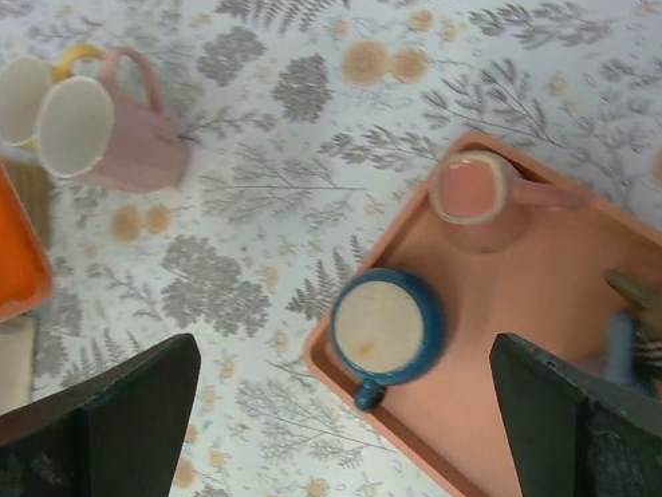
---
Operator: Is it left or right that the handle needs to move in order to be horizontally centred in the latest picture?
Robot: Right.
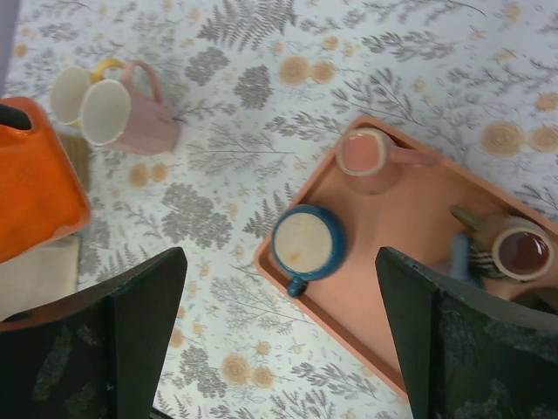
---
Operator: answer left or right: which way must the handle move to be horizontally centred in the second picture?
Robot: Right.
